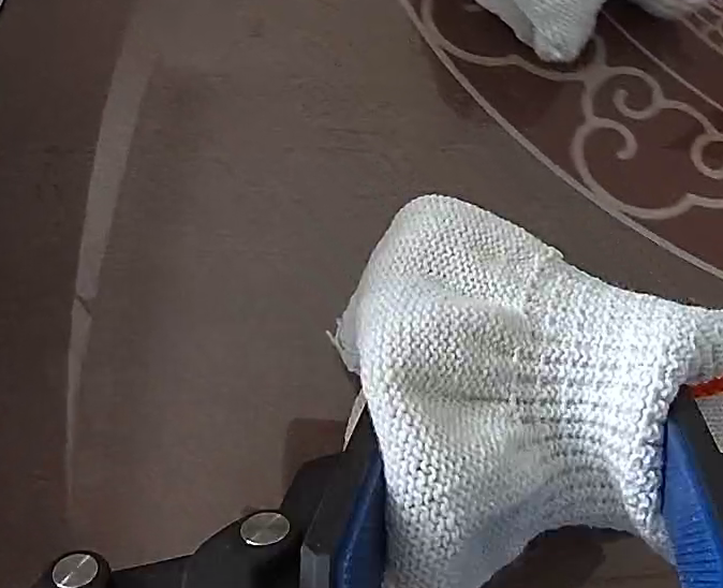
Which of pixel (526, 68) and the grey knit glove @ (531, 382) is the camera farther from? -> pixel (526, 68)
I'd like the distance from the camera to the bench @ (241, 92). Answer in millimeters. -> 174mm
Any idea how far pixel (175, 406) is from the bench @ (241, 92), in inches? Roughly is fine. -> 3in
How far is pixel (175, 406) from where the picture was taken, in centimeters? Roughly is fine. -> 15cm
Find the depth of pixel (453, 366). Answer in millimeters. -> 109mm
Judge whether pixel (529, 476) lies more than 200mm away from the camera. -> no
